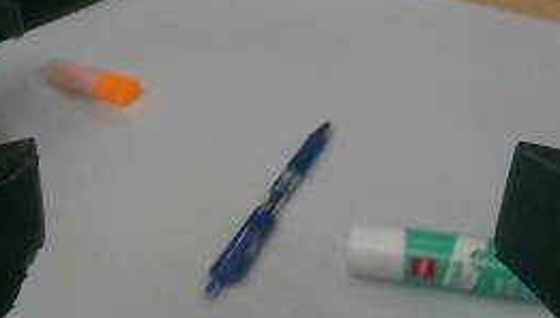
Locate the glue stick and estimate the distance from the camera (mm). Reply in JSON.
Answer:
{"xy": [438, 265], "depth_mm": 224}

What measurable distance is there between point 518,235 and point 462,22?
38.2 centimetres

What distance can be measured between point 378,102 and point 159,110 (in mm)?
170

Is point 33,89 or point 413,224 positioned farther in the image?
point 33,89

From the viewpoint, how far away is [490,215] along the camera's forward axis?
10.49 inches

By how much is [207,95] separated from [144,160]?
0.278 feet

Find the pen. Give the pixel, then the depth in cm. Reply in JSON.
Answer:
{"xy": [271, 205], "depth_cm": 27.5}

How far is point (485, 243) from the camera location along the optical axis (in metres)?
0.224

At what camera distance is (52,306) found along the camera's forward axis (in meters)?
0.243

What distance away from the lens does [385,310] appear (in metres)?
0.230

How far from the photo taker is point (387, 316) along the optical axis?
22.8 centimetres

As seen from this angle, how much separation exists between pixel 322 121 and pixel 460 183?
100 mm

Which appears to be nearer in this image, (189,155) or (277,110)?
(189,155)

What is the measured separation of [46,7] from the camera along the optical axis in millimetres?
1119

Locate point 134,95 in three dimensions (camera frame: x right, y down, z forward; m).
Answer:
(-0.124, -0.054, 0.381)

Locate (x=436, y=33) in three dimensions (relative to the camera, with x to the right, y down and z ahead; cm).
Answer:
(13.4, -10.9, 41.7)

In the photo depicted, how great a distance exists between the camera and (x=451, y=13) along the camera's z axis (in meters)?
0.440

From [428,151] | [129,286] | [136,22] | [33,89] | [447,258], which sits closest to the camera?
[447,258]

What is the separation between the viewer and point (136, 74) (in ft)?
1.376
